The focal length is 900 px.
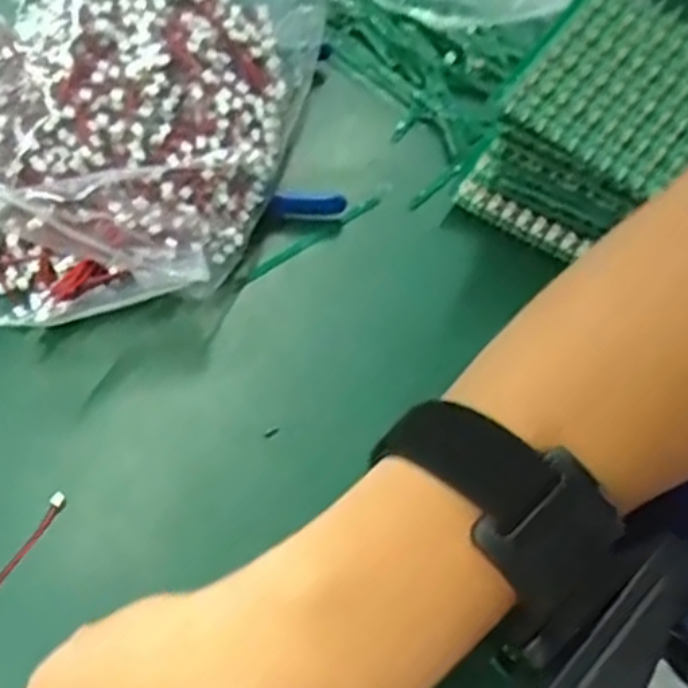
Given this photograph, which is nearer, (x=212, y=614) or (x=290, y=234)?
(x=212, y=614)

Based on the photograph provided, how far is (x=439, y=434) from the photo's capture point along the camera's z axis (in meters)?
0.236

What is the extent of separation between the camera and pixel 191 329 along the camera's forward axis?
390 mm

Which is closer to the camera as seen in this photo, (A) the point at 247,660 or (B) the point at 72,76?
(A) the point at 247,660

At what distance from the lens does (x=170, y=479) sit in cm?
34.8

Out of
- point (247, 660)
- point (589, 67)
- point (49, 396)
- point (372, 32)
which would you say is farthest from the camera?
point (372, 32)

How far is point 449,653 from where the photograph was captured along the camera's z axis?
0.218m

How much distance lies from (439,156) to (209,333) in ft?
0.496

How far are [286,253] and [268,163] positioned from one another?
4.1 centimetres

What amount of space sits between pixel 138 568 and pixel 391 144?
242 millimetres

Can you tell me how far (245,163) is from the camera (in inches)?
15.45

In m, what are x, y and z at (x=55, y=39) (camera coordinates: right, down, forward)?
(-0.116, -0.120, 0.366)

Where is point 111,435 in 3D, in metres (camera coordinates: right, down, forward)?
(-0.096, 0.037, 0.357)

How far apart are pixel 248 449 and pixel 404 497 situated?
13.9 centimetres

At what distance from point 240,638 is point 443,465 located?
0.068m

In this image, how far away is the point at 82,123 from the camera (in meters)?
0.369

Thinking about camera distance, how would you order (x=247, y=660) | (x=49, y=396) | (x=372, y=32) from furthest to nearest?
(x=372, y=32), (x=49, y=396), (x=247, y=660)

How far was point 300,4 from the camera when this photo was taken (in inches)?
18.74

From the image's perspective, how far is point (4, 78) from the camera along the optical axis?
0.365 m

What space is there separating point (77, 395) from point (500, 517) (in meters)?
0.207

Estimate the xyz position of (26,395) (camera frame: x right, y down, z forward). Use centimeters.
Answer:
(-13.2, 2.1, 36.0)

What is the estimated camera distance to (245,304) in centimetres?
39.9

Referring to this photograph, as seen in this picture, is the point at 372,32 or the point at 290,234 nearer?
the point at 290,234
